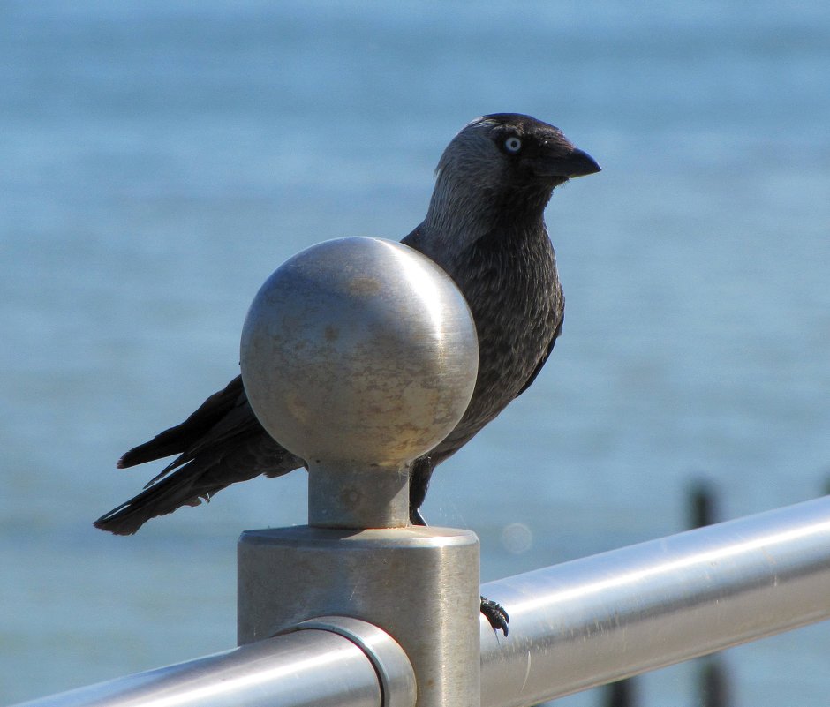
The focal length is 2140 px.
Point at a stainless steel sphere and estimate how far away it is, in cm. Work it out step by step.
Pixel: (359, 354)
Opposite edges: (241, 356), (478, 352)
Span in the image = sqrt((478 - 241)^2 + (356 - 352)^2) = 237 px
Physical span: about 12.0 cm
Depth = focal length * physical span / span in the image = 2140 * 12.0 / 237 = 108.4 cm
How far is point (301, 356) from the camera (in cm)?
107.9
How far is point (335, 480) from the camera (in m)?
1.107
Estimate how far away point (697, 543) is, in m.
1.233
